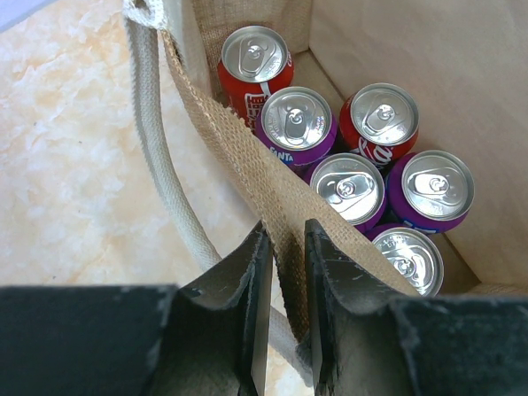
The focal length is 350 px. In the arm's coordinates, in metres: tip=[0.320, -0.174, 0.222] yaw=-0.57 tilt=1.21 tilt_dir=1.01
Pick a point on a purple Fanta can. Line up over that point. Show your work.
Purple Fanta can: pixel (430, 185)
Where the gripper would land: (290, 228)
Offset right in the picture: about 0.099 m
Offset up in the picture: about 0.051 m
Picture right, in the arm's axes = (cos(yaw), sin(yaw)) = (cos(-0.57), sin(-0.57)) = (0.842, -0.540)
Picture up, in the arm's axes = (-sin(yaw), cos(yaw)) = (0.540, 0.842)
Move = offset right * picture right + offset up * picture up = 0.099 * (0.842, -0.540) + 0.051 * (0.540, 0.842) = (0.111, -0.011) m
Target = tip + move = (0.320, -0.174) + (0.111, -0.011) = (0.431, -0.185) m
Length of the move = sqrt(0.111^2 + (-0.011)^2) = 0.112 m
Lined up to begin with (within 0.02 m)? 0.112 >= 0.02, so no
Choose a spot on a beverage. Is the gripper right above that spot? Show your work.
Beverage: pixel (345, 179)
Where the gripper would land: (290, 228)
Offset right in the picture: about 0.037 m
Offset up in the picture: about 0.056 m
Picture right, in the arm's axes = (cos(yaw), sin(yaw)) = (cos(-0.57), sin(-0.57)) = (0.842, -0.540)
Picture up, in the arm's axes = (-sin(yaw), cos(yaw)) = (0.540, 0.842)
Move = offset right * picture right + offset up * picture up = 0.037 * (0.842, -0.540) + 0.056 * (0.540, 0.842) = (0.061, 0.027) m
Target = tip + move = (0.320, -0.174) + (0.061, 0.027) = (0.381, -0.147) m
Length of the move = sqrt(0.061^2 + 0.027^2) = 0.067 m
Lined up (within 0.02 m)? 0.067 >= 0.02, so no
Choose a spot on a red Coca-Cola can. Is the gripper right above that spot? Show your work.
Red Coca-Cola can: pixel (254, 68)
Where the gripper would land: (290, 228)
Offset right in the picture: about -0.031 m
Offset up in the picture: about 0.147 m
Picture right, in the arm's axes = (cos(yaw), sin(yaw)) = (cos(-0.57), sin(-0.57)) = (0.842, -0.540)
Picture up, in the arm's axes = (-sin(yaw), cos(yaw)) = (0.540, 0.842)
Move = offset right * picture right + offset up * picture up = -0.031 * (0.842, -0.540) + 0.147 * (0.540, 0.842) = (0.053, 0.141) m
Target = tip + move = (0.320, -0.174) + (0.053, 0.141) = (0.373, -0.033) m
Length of the move = sqrt(0.053^2 + 0.141^2) = 0.151 m
Lined up (within 0.02 m)? 0.151 >= 0.02, so no
